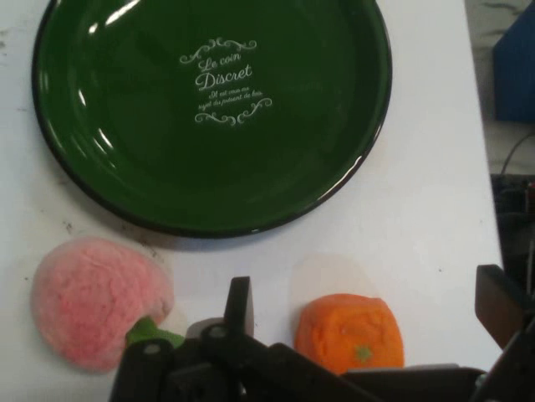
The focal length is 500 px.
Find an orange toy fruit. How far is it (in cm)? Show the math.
Position in the image: (349, 331)
Edges: (294, 339), (398, 326)
Span in pixels = sqrt((398 - 294)^2 + (339 - 326)^2) = 105 px
Real span ≈ 5.9 cm
Distance = focal length * real span / span in pixels = 500 * 5.9 / 105 = 28.1 cm
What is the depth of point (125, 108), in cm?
33.9
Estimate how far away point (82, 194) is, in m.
0.33
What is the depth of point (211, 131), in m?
0.34
